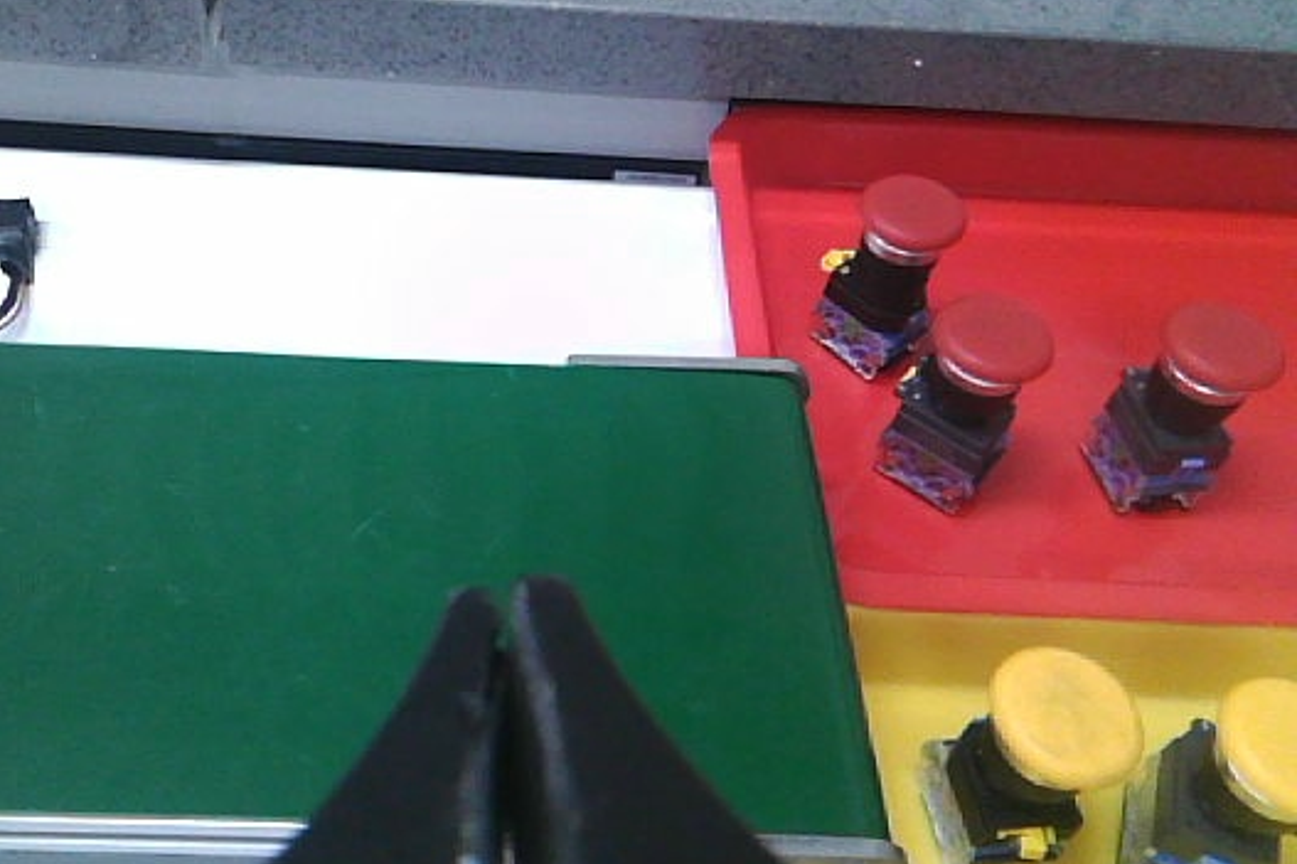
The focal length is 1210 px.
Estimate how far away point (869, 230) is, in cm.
43.7
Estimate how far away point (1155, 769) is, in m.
0.351
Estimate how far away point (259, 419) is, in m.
0.371
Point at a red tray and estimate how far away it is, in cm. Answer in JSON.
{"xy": [1103, 222], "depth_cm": 54.6}
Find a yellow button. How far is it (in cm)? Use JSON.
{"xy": [1064, 720], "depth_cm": 30.6}
